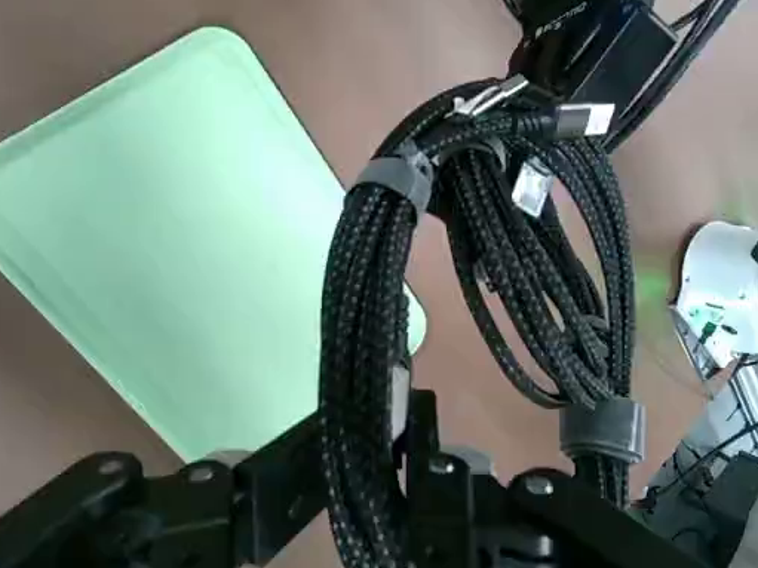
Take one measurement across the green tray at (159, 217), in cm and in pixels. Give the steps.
True span ≈ 27.0 cm
Edge pixels: (66, 336), (325, 163)
Span in the image = √((325 − 66)² + (336 − 163)²) = 311 px
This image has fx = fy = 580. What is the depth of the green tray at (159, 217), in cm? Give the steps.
Distance = focal length × true span ÷ span in the image = 580 × 27.0 ÷ 311 = 50.4 cm
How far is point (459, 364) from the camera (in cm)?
66.2
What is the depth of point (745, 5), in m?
0.852
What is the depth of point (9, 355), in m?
0.458
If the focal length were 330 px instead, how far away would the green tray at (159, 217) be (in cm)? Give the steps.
Distance = focal length × true span ÷ span in the image = 330 × 27.0 ÷ 311 = 28.6 cm
